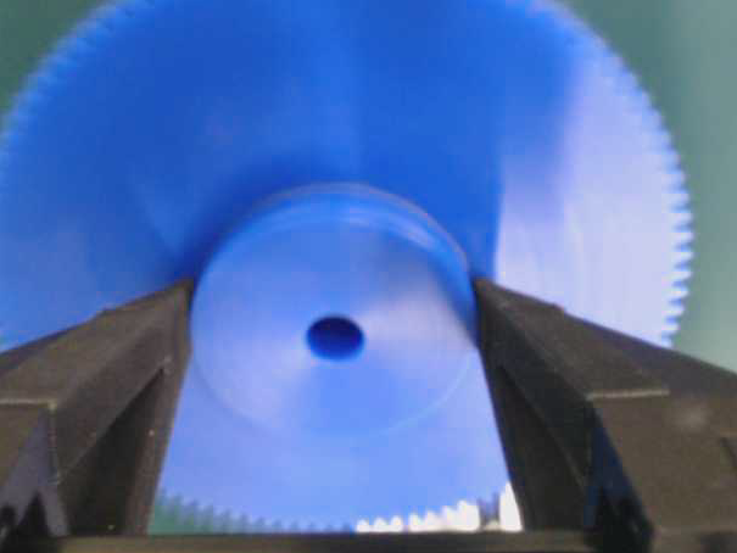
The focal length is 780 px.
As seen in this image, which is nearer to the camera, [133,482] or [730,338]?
[133,482]

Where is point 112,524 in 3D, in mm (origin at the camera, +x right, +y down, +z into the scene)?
(-41, 40, 125)

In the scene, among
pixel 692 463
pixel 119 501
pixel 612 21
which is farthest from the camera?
pixel 612 21

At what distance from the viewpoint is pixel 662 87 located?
22.1 cm

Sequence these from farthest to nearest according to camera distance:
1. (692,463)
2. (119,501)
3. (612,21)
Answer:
1. (612,21)
2. (119,501)
3. (692,463)

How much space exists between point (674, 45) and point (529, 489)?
0.479 feet

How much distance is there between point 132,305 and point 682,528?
4.08 inches

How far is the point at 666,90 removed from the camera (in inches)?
8.71

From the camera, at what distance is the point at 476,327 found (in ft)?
0.517

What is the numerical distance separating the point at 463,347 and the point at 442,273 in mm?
17

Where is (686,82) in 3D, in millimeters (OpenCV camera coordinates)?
(90, -55, 220)

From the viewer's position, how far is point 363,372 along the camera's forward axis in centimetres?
16.8

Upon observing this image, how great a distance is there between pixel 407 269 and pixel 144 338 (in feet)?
0.177

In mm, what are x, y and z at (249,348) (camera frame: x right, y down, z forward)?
(-25, 15, 165)

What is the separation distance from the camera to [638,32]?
217mm

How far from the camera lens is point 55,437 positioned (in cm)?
10.3

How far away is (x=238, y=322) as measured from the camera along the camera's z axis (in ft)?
0.533

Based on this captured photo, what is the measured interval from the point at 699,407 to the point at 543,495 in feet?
0.132

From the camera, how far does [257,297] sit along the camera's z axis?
0.527ft

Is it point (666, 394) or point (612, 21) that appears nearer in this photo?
point (666, 394)

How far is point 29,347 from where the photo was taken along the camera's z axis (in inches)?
4.73

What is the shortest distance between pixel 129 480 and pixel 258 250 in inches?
2.00

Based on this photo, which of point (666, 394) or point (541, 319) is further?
point (541, 319)
